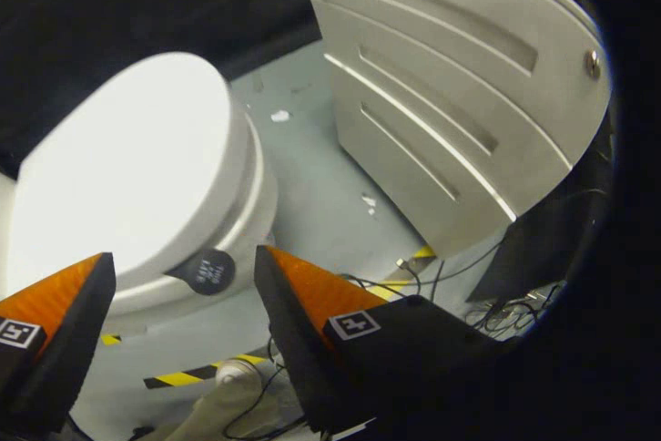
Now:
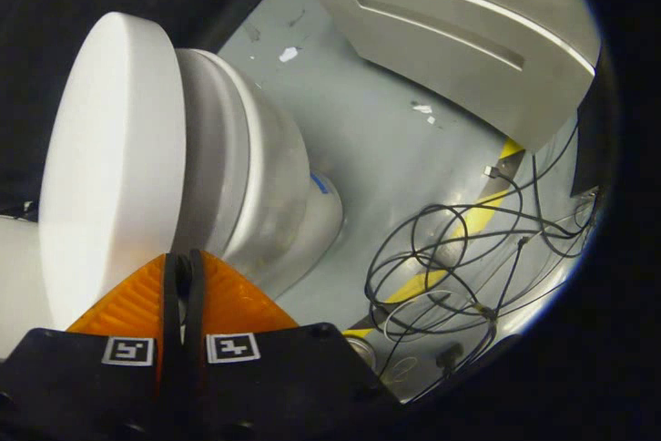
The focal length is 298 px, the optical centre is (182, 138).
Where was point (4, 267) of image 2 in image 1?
out of view
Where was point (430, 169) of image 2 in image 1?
[353, 247]
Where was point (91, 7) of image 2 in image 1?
[137, 4]
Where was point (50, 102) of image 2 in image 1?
[54, 72]
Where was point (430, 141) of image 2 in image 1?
[362, 226]
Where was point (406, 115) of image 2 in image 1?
[353, 200]
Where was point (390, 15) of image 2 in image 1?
[378, 124]
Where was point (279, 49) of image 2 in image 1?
[274, 108]
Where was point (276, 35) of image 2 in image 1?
[276, 94]
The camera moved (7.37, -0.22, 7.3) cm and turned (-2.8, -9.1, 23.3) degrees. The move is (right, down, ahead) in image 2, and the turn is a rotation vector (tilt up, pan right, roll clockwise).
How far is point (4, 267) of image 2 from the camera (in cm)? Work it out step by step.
In image 1: out of view, so can't triangulate
Depth ≈ 42.1 cm
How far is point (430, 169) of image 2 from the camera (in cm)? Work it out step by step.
In image 1: (353, 247)
Lens distortion: too large to triangulate
Depth ≈ 39.1 cm
